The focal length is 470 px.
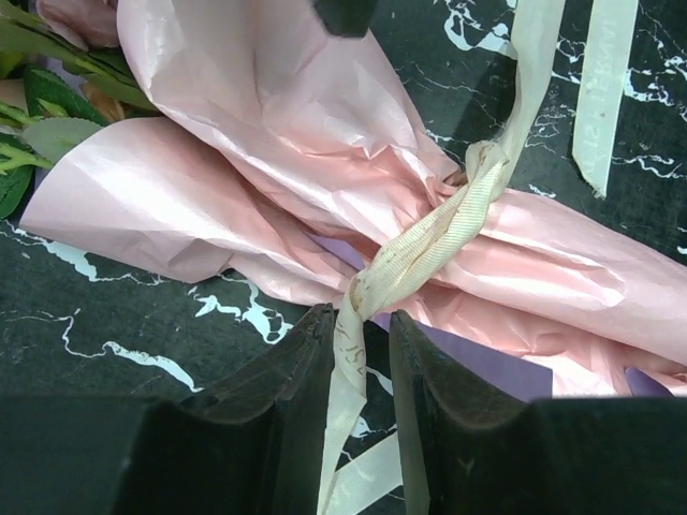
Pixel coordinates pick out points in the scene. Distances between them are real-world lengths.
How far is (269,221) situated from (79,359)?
0.413 feet

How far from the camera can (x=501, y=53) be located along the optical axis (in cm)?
24.9

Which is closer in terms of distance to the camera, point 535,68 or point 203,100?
point 203,100

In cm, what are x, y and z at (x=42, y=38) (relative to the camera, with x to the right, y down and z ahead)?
(-11.4, -8.3, 18.0)

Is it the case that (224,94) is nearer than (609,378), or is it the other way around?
(224,94)

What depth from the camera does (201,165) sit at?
18.8 cm

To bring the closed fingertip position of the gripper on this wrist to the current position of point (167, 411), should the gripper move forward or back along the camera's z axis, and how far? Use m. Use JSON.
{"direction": "back", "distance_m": 0.112}

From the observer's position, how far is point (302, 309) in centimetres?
24.1

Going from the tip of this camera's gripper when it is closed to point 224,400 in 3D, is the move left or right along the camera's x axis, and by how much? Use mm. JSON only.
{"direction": "left", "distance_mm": 24}

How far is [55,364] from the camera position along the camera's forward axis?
234 mm

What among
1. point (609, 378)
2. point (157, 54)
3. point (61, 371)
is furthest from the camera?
point (61, 371)

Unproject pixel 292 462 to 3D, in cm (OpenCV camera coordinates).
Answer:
(-0.8, 3.3, 7.4)

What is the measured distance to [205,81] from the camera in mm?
172

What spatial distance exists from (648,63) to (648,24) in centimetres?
2.3

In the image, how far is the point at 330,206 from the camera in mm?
167

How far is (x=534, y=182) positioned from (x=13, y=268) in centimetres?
27.1

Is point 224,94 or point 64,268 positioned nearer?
point 224,94

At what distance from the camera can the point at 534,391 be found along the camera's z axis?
0.619 ft

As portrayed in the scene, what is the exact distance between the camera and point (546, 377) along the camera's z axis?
19.7 cm

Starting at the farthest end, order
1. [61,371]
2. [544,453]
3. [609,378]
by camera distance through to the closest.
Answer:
1. [61,371]
2. [609,378]
3. [544,453]

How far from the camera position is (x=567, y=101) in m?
0.251

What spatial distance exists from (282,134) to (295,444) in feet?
0.446

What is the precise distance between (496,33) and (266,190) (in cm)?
16.6

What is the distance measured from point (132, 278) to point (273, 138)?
0.360 ft

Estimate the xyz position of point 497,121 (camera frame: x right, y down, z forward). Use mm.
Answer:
(84, -74, 249)

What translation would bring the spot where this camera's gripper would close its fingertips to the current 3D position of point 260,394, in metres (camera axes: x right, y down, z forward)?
(-0.019, 0.004, -0.070)

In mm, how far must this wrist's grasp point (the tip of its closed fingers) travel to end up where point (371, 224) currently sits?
36
